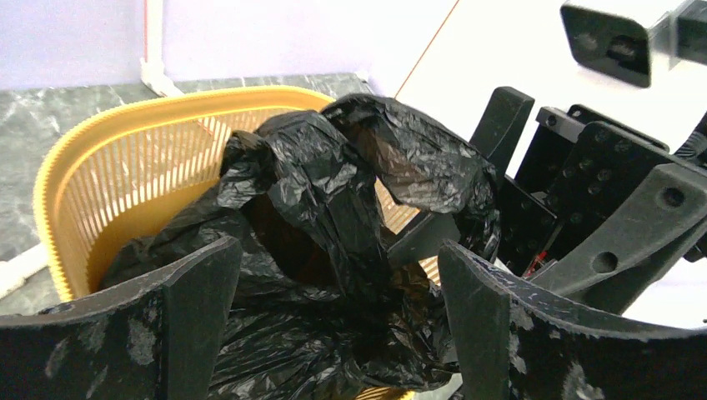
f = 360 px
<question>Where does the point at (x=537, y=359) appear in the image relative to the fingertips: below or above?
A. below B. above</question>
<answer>A.</answer>
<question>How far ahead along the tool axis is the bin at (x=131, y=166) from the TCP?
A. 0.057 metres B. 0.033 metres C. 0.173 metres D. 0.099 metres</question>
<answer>D.</answer>
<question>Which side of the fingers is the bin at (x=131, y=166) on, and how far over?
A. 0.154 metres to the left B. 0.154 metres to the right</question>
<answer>A.</answer>
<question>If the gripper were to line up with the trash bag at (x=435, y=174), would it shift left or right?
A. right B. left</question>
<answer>A.</answer>
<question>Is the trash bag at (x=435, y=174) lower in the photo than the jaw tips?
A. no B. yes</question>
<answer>A.</answer>
